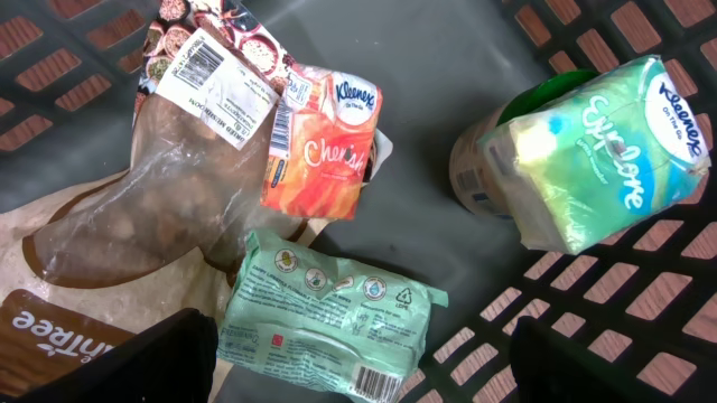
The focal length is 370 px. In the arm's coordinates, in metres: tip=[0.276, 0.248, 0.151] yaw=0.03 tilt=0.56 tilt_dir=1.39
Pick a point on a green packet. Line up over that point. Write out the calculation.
Green packet: at (325, 326)
Spot straight below the gripper: (333, 280)
Error right in the picture ≈ -0.004 m
Error up in the picture ≈ -0.024 m
Picture right, in the arm's axes = (cos(yaw), sin(yaw)) = (cos(0.03), sin(0.03)) = (1.000, 0.030)
Picture up, in the arm's axes = (-sin(yaw), cos(yaw)) = (-0.030, 1.000)
Move = error right × picture right + error up × picture up = -0.004 × (1.000, 0.030) + (-0.024) × (-0.030, 1.000) = (-0.003, -0.024) m
Goal = tip + move = (0.276, 0.248) + (-0.003, -0.024) = (0.273, 0.224) m
Length of the move = √((-0.003)² + (-0.024)²) = 0.024 m
Lined up already (within 0.02 m)? 0.024 ≥ 0.02, so no
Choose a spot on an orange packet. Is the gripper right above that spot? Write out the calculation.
Orange packet: at (329, 104)
Spot straight below the gripper: (333, 280)
Error right in the picture ≈ -0.004 m
Error up in the picture ≈ 0.087 m
Picture right, in the arm's axes = (cos(yaw), sin(yaw)) = (cos(0.03), sin(0.03)) = (1.000, 0.030)
Picture up, in the arm's axes = (-sin(yaw), cos(yaw)) = (-0.030, 1.000)
Move = error right × picture right + error up × picture up = -0.004 × (1.000, 0.030) + 0.087 × (-0.030, 1.000) = (-0.007, 0.087) m
Goal = tip + move = (0.276, 0.248) + (-0.007, 0.087) = (0.269, 0.335) m
Length of the move = √((-0.007)² + 0.087²) = 0.087 m
Lined up (within 0.02 m)? 0.087 ≥ 0.02, so no
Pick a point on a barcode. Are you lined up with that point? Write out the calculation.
Barcode: at (205, 61)
Spot straight below the gripper: (333, 280)
Error right in the picture ≈ -0.063 m
Error up in the picture ≈ 0.105 m
Picture right, in the arm's axes = (cos(yaw), sin(yaw)) = (cos(0.03), sin(0.03)) = (1.000, 0.030)
Picture up, in the arm's axes = (-sin(yaw), cos(yaw)) = (-0.030, 1.000)
Move = error right × picture right + error up × picture up = -0.063 × (1.000, 0.030) + 0.105 × (-0.030, 1.000) = (-0.066, 0.103) m
Goal = tip + move = (0.276, 0.248) + (-0.066, 0.103) = (0.210, 0.351) m
Length of the move = √((-0.066)² + 0.103²) = 0.122 m
Lined up (within 0.02 m)? 0.122 ≥ 0.02, so no
